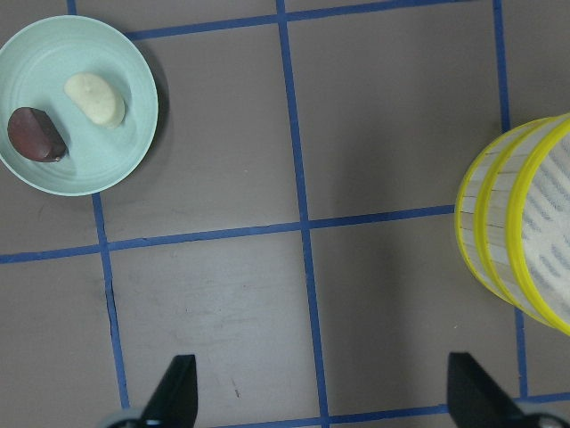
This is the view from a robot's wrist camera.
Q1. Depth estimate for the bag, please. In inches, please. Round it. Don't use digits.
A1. No bag visible.

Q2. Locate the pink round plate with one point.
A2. Not in this picture.

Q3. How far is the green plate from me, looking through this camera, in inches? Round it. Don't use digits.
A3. Nineteen inches.

